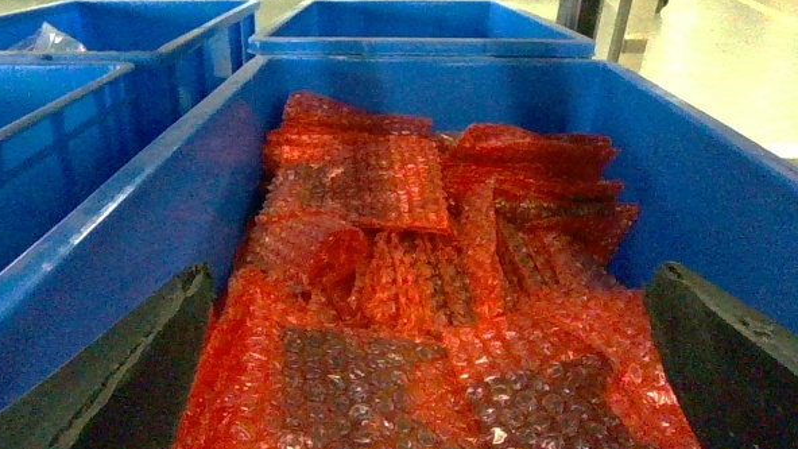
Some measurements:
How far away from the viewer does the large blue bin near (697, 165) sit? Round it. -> 0.35m
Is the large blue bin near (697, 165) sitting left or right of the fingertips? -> Right
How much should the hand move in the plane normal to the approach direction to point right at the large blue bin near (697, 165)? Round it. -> Right 0.20m and down 0.11m
